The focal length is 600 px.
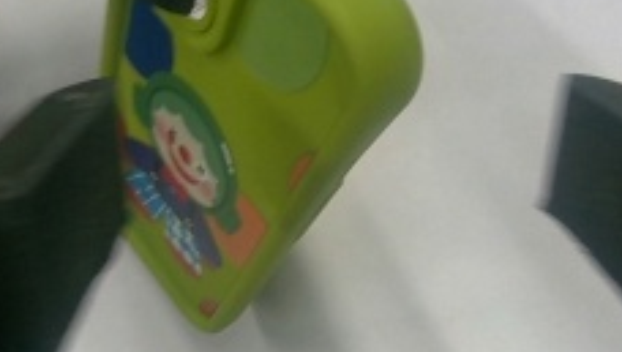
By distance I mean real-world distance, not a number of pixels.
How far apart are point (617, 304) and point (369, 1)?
156 mm

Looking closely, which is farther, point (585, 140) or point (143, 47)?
point (143, 47)

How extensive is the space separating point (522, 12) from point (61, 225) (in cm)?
25.0

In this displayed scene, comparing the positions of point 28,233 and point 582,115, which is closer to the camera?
point 28,233

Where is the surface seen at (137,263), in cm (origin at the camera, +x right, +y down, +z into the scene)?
(-7.5, 3.8, 26.0)

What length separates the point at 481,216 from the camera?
22.8 cm

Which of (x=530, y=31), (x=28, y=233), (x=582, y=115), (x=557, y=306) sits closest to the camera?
(x=28, y=233)

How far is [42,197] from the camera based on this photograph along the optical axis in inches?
2.77

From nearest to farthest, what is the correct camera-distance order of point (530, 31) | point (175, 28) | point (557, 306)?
1. point (175, 28)
2. point (557, 306)
3. point (530, 31)

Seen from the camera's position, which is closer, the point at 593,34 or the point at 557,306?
the point at 557,306

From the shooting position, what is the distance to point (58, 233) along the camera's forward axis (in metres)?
0.075

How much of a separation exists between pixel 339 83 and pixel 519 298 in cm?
14.0

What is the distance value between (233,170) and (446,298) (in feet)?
0.366

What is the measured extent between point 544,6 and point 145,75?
0.200 meters

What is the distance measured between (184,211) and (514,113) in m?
0.148

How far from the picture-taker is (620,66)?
0.245 meters

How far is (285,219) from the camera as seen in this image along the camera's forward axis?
0.131 meters

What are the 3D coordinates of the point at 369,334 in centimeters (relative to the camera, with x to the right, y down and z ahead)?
(2.1, 5.6, 21.8)

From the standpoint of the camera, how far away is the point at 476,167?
0.784 feet

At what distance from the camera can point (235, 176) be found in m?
0.139

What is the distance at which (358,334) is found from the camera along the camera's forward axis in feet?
0.719

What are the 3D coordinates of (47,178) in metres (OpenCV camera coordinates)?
(-0.032, 0.000, 0.072)

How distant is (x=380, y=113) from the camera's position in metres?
0.103
